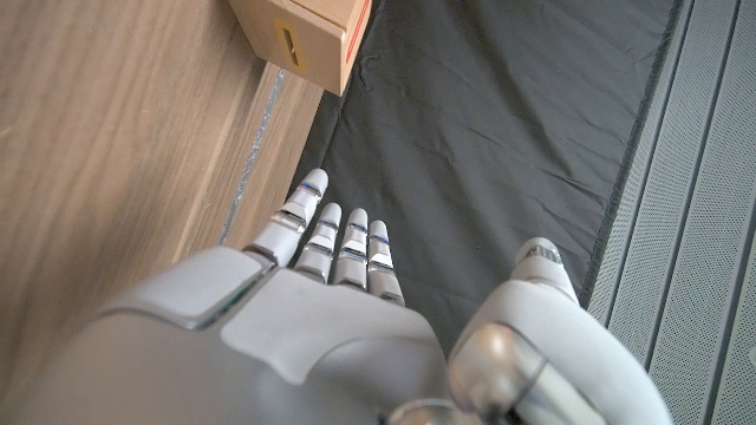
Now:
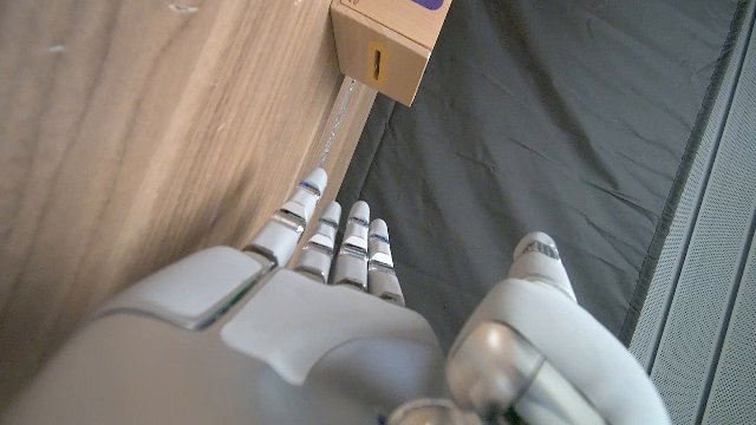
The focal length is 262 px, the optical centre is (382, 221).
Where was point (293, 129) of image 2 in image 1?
[184, 125]
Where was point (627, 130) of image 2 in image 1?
[579, 117]
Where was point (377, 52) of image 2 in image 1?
[285, 31]
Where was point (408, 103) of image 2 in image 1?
[337, 91]
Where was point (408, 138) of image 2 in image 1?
[363, 129]
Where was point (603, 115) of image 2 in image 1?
[556, 102]
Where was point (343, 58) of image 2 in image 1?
[252, 39]
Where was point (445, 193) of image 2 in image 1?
[404, 185]
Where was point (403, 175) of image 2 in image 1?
[359, 168]
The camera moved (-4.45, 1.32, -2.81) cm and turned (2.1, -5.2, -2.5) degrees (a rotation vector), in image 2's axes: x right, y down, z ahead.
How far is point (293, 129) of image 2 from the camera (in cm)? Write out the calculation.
Match in image 1: (184, 125)
Lens distortion: small
Without the rotation = (184, 125) rotated by (-2.1, 5.2, 2.5) degrees = (225, 134)
Parallax in x = 225 − 293 = -68 px
Pixels from centre = 225 − 382 = -157 px
Depth = (focal length × move right − pixels from centre × move ahead) ÷ parallax = (262 × (-4.45) − (-157) × (-2.81)) ÷ (-68) = (-1165.9 − 441.17) ÷ (-68) = -1607.07 ÷ (-68) = 23.6 cm
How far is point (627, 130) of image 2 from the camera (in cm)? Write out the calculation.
Match in image 1: (579, 117)
Lens distortion: small, but non-square pixels can throw off triangulation
Estimated depth ≈ 71.5 cm
